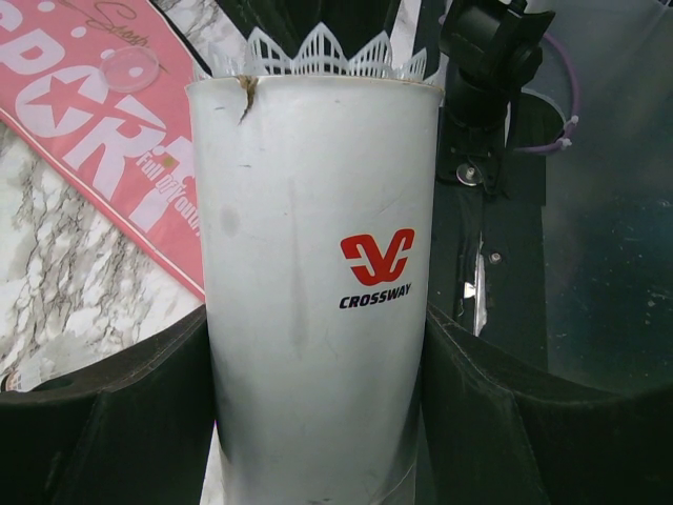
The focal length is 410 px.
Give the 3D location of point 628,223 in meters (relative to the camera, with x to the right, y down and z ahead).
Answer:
(0.292, -0.034, 0.412)

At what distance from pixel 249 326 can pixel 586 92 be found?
553 millimetres

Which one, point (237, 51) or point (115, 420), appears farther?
point (237, 51)

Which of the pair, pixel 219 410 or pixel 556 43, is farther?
pixel 556 43

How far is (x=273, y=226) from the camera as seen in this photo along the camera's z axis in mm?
86

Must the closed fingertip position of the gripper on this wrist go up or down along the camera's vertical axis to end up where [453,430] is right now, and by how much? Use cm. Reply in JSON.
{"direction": "down", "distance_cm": 2.2}

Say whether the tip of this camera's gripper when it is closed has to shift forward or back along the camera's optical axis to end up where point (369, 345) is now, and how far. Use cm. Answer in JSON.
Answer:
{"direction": "back", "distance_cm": 5.3}

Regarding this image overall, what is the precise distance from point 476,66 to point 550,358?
10.49 inches

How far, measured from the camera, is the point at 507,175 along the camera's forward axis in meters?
0.44

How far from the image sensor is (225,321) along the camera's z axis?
3.91 inches

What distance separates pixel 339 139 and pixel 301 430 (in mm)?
67

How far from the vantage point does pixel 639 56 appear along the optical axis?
51.7 centimetres

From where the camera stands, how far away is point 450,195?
433mm

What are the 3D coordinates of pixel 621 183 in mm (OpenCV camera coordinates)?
(300, -79, 433)

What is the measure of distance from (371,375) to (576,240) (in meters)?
0.39

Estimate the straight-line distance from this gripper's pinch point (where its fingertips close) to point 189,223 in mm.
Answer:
284

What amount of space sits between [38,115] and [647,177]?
66.9 centimetres

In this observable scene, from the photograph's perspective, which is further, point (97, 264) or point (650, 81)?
point (650, 81)

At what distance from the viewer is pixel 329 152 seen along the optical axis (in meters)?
0.08

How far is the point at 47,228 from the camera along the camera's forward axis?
425mm

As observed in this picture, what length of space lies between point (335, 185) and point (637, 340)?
0.39 m

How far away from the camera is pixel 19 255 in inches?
16.23

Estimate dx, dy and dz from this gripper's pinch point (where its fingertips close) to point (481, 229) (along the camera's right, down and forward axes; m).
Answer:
(0.149, -0.046, 0.264)

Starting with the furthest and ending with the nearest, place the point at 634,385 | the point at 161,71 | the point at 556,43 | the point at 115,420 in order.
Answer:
the point at 556,43, the point at 161,71, the point at 634,385, the point at 115,420

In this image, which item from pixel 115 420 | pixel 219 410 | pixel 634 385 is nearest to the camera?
pixel 115 420

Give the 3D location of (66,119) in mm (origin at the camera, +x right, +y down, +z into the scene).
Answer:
(-302, -153, 452)

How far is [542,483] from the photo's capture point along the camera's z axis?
0.194 feet
